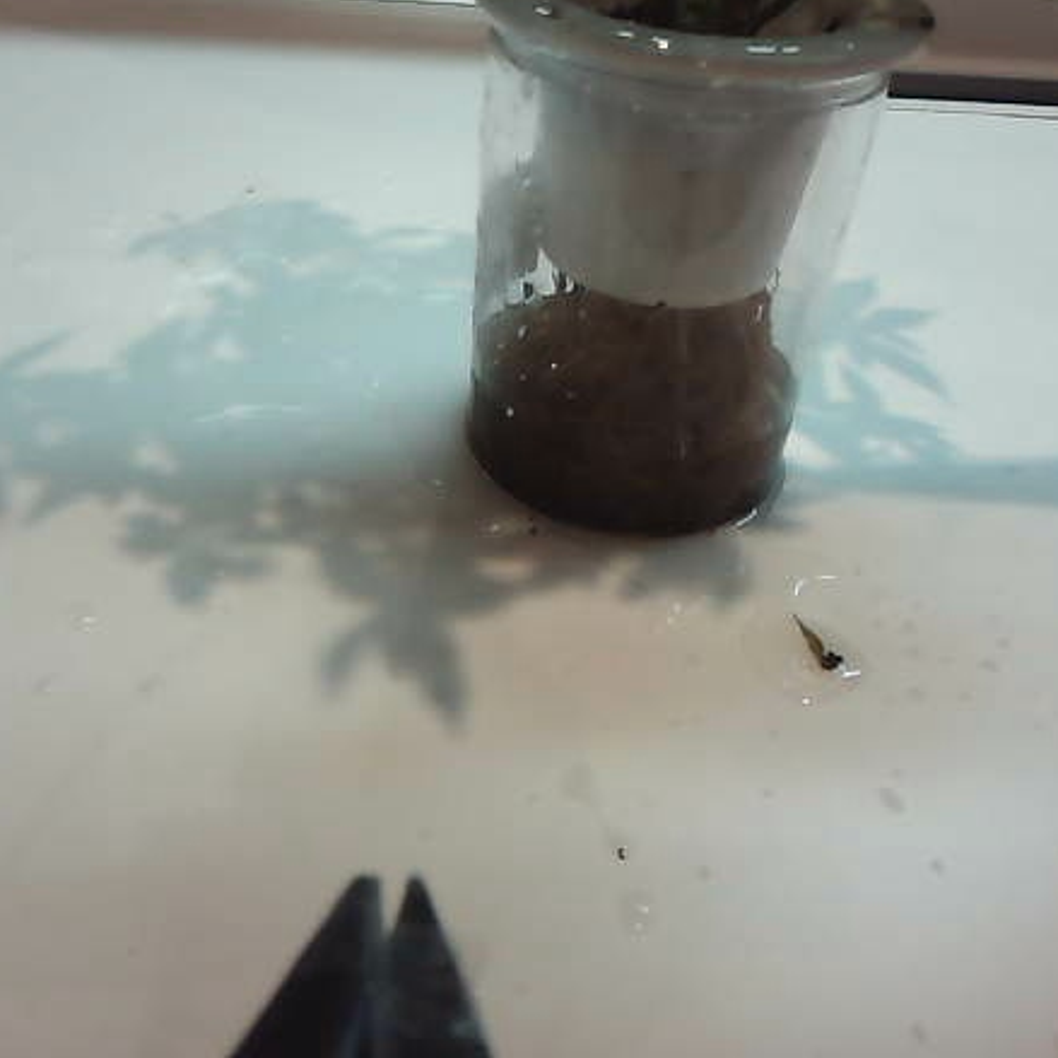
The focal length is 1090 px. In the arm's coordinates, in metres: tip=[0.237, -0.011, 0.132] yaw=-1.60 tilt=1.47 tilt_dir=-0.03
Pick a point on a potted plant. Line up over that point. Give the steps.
Potted plant: pixel (668, 263)
Where the gripper would land: below the image
Offset right in the image ≈ 0.051 m
Offset up in the image ≈ 0.200 m
Image right, in the arm's axes = (cos(yaw), sin(yaw)) = (cos(-1.60), sin(-1.60)) = (-0.029, -1.000)
Image up, in the arm's axes = (-sin(yaw), cos(yaw)) = (1.000, -0.029)
Move = offset right * image right + offset up * image up = 0.051 * (-0.029, -1.000) + 0.200 * (1.000, -0.029) = (0.199, -0.057) m
Target = tip + move = (0.237, -0.011) + (0.199, -0.057) = (0.436, -0.068) m
Distance to move = sqrt(0.199^2 + (-0.057)^2) = 0.207 m
Already lined up (within 0.02 m)? 0.207 >= 0.02, so no
